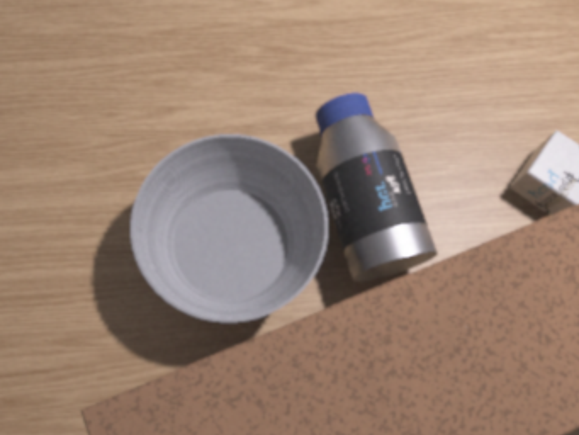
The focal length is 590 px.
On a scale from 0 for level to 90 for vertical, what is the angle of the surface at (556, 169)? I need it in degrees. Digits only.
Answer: 0
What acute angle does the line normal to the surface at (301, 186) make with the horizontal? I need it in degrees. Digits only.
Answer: 20
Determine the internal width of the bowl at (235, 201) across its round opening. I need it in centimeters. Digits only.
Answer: 9.2
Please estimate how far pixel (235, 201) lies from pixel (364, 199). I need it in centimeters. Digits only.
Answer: 7.3
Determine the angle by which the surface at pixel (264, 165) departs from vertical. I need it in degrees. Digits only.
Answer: 24
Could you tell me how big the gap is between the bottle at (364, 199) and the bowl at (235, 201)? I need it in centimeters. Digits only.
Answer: 1.2
